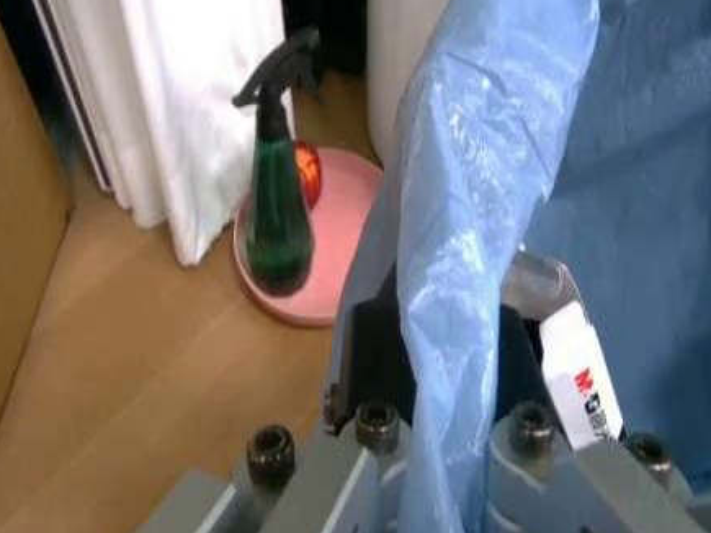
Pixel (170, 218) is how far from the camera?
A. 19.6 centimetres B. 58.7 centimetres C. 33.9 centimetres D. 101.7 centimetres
B
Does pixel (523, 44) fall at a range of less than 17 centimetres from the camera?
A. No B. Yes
B
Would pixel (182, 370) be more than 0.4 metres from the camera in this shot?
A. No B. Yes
B
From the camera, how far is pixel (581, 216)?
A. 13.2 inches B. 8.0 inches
B
